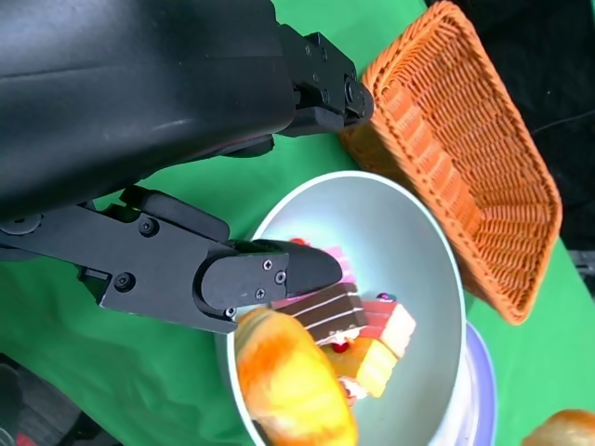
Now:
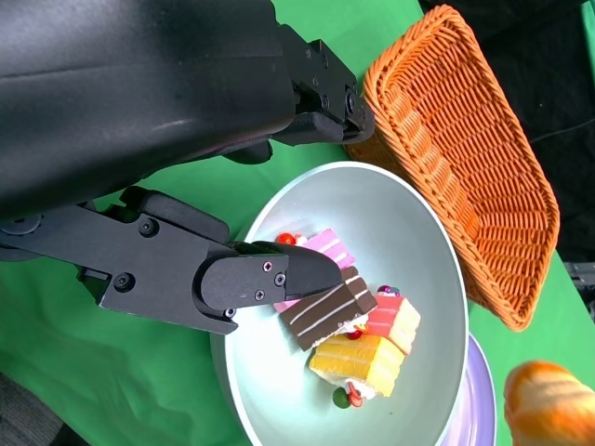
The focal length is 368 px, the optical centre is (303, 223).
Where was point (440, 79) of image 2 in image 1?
[440, 74]
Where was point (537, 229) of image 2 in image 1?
[539, 223]
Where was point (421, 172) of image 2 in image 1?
[418, 172]
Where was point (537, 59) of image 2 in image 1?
[545, 46]
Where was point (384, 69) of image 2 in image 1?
[381, 71]
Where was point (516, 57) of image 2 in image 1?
[523, 44]
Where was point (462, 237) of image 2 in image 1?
[460, 235]
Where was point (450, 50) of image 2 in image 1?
[450, 45]
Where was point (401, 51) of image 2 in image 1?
[398, 52]
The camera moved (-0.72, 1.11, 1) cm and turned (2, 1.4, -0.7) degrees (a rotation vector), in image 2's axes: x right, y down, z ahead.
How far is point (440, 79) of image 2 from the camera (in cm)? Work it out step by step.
Same point in image 1: (440, 74)
Lens distortion: small
Without the rotation = (440, 74) rotated by (-2, -1.4, 0.7) degrees = (430, 92)
Disparity in y = 92 − 79 = 13 px
Pixels from centre = 92 − 223 = -131 px
Depth = (focal length × move down − pixels from centre × move ahead) ÷ disparity = (368 × 1.11 − (-131) × 1) ÷ 13 = (408.48 − (-131)) ÷ 13 = 539.48 ÷ 13 = 41.5 cm
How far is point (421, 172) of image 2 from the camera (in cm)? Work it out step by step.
Same point in image 1: (418, 172)
Lens distortion: small
Without the rotation = (418, 172) rotated by (-2, -1.4, 0.7) degrees = (408, 187)
Disparity in y = 187 − 172 = 15 px
Pixels from centre = 187 − 223 = -36 px
Depth = (focal length × move down − pixels from centre × move ahead) ÷ disparity = (368 × 1.11 − (-36) × 1) ÷ 15 = (408.48 − (-36)) ÷ 15 = 444.48 ÷ 15 = 29.6 cm
